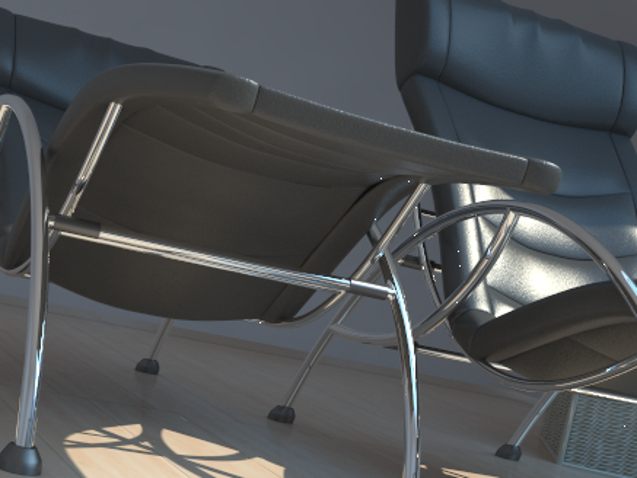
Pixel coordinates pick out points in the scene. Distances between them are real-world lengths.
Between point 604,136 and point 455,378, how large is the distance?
9.36 feet

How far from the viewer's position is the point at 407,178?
2540 millimetres

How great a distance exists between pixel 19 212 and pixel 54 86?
92 cm

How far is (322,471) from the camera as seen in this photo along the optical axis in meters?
2.85

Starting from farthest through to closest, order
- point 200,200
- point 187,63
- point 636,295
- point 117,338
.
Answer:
point 117,338, point 187,63, point 200,200, point 636,295

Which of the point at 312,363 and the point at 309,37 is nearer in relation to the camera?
the point at 312,363

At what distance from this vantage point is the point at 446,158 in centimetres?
204

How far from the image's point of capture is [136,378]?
12.5 ft

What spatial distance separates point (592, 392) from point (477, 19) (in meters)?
1.23

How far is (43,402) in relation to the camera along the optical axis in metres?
2.93

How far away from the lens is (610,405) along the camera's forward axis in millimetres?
4013

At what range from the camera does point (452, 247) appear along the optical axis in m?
3.04

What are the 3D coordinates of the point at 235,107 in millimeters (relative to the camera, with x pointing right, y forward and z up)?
(-121, 1888, 191)

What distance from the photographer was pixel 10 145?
3.16 metres

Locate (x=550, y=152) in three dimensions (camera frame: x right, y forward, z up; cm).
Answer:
(61, 346, 23)

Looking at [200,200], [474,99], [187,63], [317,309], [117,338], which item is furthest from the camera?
[117,338]

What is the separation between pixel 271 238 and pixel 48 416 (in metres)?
0.62

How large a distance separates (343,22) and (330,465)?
3.30 meters

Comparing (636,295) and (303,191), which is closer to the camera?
(636,295)

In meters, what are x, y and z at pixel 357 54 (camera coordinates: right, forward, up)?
(0.18, 5.94, 0.84)

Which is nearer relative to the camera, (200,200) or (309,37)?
(200,200)

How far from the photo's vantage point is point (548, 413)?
4.63 meters

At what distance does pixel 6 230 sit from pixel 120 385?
82 centimetres
